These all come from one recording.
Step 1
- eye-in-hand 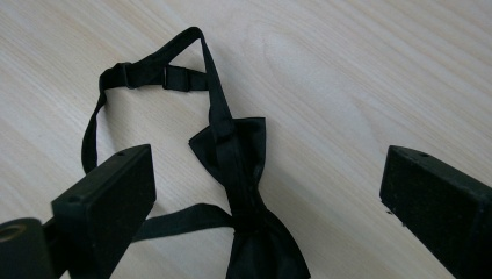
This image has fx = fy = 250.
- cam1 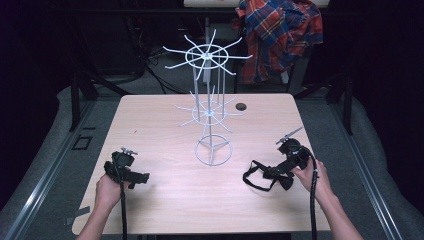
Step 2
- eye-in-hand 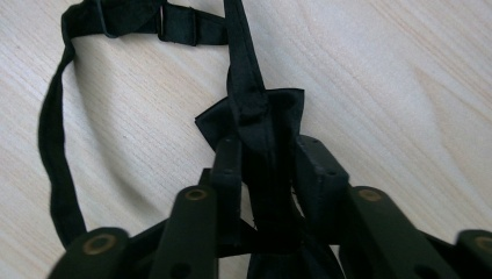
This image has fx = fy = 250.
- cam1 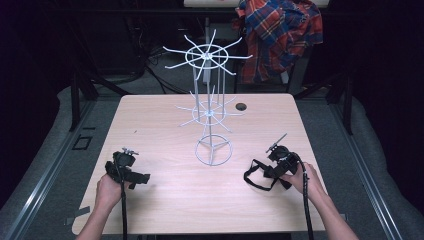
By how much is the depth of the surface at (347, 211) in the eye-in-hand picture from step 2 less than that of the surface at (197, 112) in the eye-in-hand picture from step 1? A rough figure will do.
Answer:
0.09m
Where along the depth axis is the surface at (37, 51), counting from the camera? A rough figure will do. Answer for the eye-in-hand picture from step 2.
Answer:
0.11m
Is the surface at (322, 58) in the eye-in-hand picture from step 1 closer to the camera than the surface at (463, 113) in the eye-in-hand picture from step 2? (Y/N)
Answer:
N
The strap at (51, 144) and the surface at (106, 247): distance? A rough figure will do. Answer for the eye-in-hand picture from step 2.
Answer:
0.07m
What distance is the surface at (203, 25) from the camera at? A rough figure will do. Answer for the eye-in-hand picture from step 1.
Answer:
0.17m
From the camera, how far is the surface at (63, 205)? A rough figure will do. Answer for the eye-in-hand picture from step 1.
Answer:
0.06m
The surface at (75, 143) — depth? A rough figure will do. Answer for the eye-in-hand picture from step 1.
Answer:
0.17m
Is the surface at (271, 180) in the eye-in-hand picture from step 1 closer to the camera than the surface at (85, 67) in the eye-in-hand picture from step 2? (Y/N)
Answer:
N
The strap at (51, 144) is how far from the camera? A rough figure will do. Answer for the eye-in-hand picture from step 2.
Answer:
0.10m
